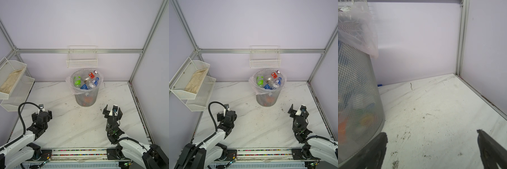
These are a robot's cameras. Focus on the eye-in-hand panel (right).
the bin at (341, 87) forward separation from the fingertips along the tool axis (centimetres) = 8.9
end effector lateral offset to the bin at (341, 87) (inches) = 6.3 left
